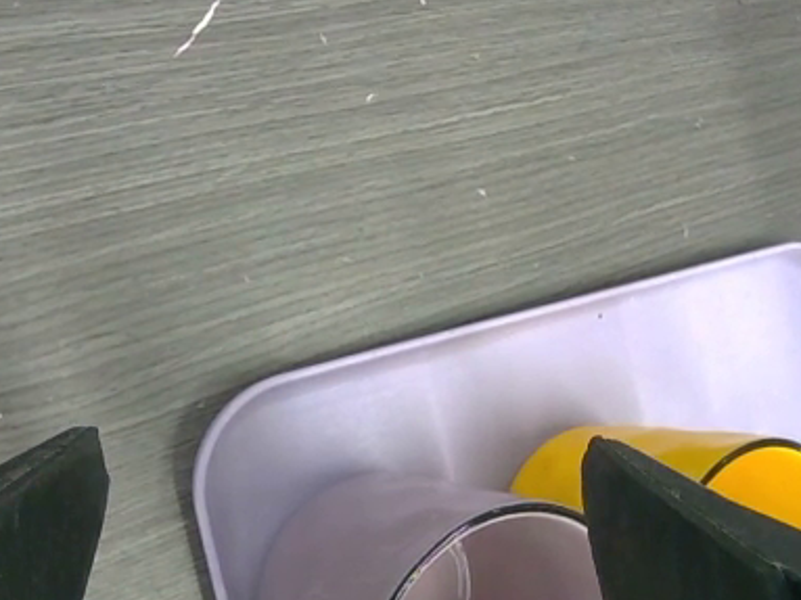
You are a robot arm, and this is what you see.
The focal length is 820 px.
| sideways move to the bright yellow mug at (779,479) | 13.4 cm to the right |
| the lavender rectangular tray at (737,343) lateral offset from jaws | 16.8 cm to the right |
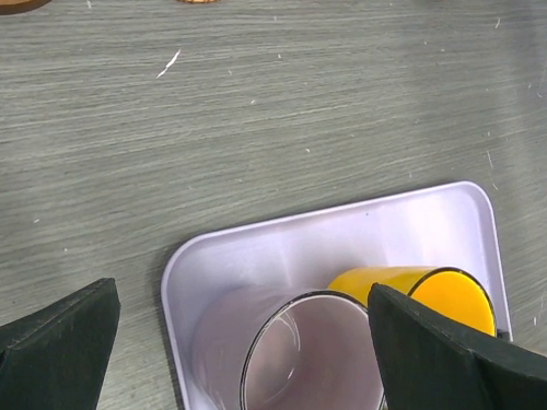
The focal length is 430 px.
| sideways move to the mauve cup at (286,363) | 2.7 cm to the right |
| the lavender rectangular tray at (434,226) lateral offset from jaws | 16.2 cm to the right |
